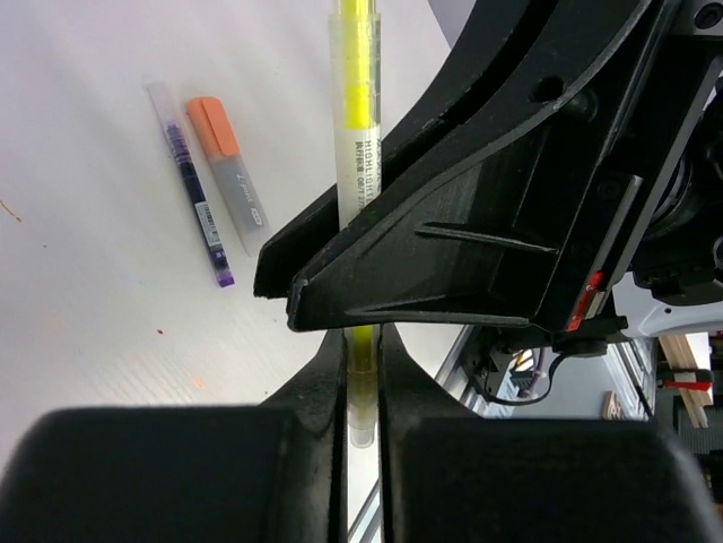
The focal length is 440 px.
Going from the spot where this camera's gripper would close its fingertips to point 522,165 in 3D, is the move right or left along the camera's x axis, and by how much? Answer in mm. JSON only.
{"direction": "right", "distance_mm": 44}

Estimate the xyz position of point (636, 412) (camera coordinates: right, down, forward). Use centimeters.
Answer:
(53.8, 27.7, 87.8)

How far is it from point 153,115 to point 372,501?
32.9 cm

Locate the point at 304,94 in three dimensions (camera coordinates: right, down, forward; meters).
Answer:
(-0.057, -0.160, 0.396)

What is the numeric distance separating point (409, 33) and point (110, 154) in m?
0.423

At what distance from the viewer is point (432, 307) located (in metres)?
0.118

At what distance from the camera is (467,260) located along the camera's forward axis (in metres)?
0.124

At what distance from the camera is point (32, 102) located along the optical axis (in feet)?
0.792

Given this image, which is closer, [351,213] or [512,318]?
[351,213]

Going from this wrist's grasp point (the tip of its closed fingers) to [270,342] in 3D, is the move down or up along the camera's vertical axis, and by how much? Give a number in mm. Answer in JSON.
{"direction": "down", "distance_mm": 31}

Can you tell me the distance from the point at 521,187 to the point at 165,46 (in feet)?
0.952

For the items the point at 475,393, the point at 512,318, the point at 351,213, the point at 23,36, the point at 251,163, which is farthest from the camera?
the point at 475,393

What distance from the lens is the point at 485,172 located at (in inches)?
4.47

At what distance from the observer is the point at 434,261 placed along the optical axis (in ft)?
0.379

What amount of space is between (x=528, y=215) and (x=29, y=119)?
264mm

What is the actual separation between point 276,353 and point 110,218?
138mm

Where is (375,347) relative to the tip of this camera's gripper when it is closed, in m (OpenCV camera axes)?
(0.004, 0.002, -0.028)

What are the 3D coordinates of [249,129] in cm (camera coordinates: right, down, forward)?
(-9.2, -11.2, 34.4)

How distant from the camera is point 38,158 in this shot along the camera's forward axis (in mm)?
238

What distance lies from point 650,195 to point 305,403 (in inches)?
4.27

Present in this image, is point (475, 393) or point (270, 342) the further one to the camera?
point (475, 393)

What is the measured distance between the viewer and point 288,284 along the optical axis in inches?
4.08

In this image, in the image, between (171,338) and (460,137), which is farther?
(171,338)

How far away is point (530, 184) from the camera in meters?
0.126

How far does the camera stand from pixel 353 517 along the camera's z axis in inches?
13.36

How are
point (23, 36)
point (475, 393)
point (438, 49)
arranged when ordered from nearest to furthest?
point (23, 36) → point (475, 393) → point (438, 49)

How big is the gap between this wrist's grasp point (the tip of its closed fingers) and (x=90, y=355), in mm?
174
